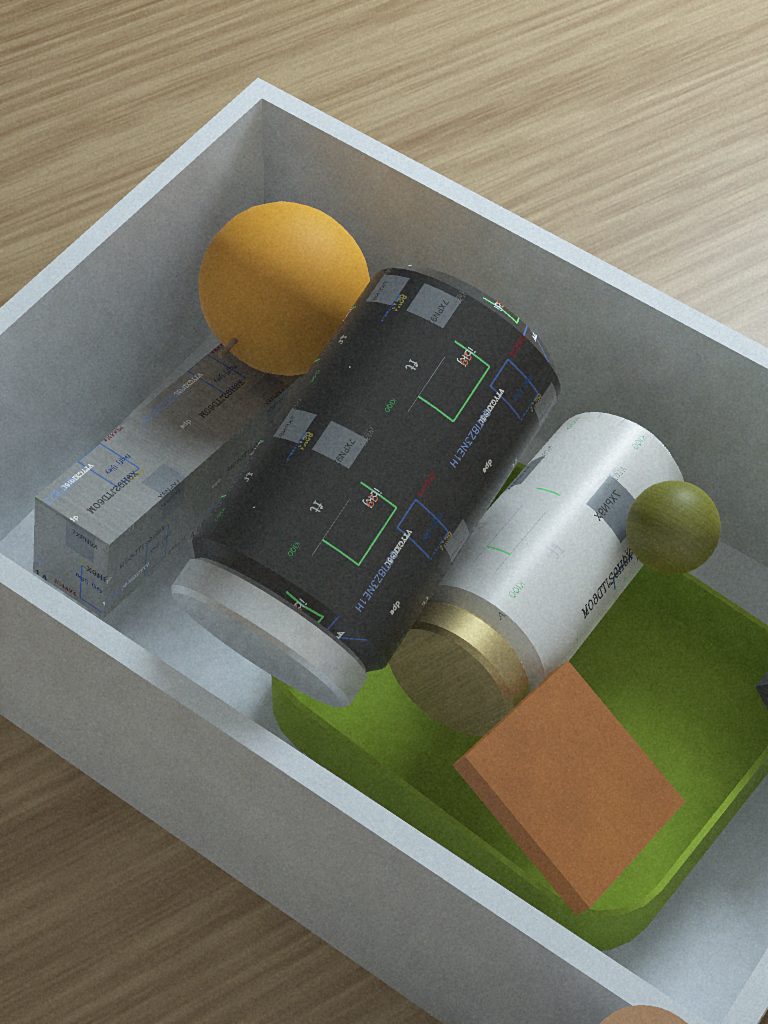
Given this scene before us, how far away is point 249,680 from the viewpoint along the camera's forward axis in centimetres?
77.1

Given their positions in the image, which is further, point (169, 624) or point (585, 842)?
point (169, 624)

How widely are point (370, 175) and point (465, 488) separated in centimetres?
20.0

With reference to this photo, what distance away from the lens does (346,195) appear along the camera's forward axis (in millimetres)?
812

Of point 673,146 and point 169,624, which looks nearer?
point 169,624

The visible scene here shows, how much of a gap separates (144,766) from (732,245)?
1.364 ft

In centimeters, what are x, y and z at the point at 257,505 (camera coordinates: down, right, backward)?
(-0.2, -4.3, -63.6)

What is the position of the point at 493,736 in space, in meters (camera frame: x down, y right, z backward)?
(0.078, 0.038, -0.647)

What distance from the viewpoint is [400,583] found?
0.639m

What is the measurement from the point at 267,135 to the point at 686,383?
215 millimetres

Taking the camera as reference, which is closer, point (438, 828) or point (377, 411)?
point (377, 411)

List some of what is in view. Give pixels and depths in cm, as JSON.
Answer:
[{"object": "box", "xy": [153, 480], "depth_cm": 72.4}, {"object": "jar", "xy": [369, 482], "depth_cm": 63.2}]

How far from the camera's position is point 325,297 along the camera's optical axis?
0.728 m

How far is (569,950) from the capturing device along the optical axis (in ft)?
1.925

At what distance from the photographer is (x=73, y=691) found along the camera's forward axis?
689 millimetres

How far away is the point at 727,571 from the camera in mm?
811

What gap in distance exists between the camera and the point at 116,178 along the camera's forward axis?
936 millimetres

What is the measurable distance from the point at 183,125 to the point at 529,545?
0.376 meters
